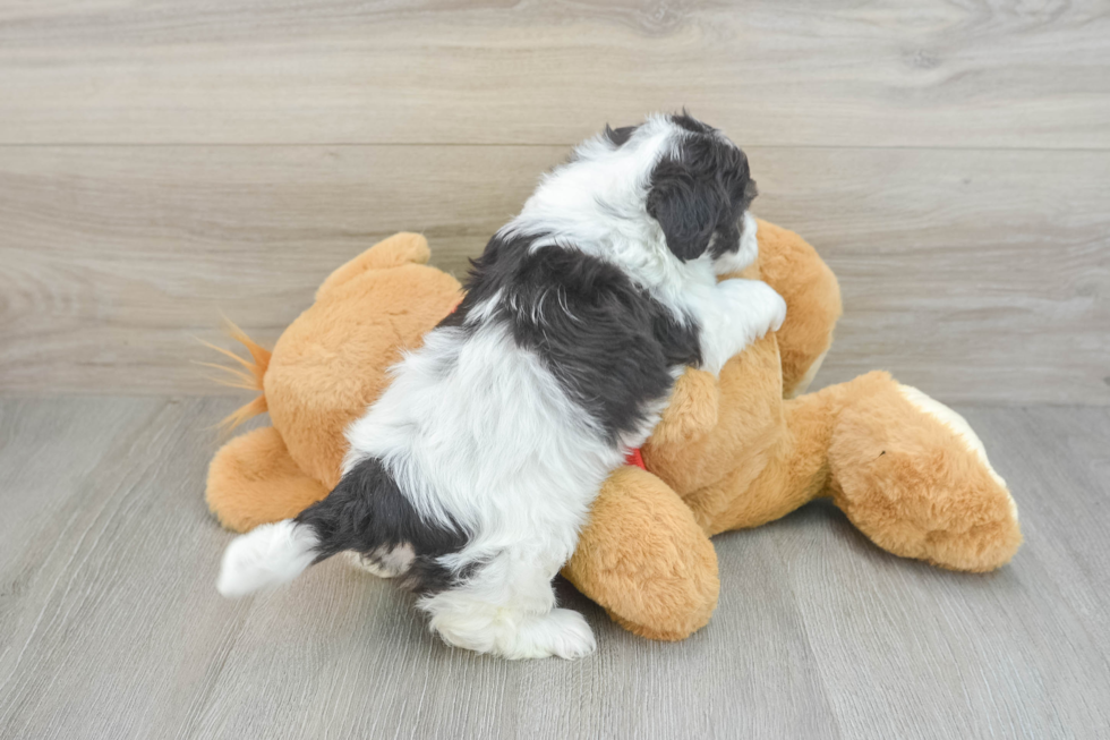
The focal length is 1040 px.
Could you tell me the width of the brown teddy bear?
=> Approximately 265 mm
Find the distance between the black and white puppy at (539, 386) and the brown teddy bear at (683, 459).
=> Approximately 115 mm
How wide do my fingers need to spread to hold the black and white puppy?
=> Approximately 118 mm
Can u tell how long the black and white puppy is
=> Approximately 354 mm
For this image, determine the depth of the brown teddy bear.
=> Approximately 605 mm
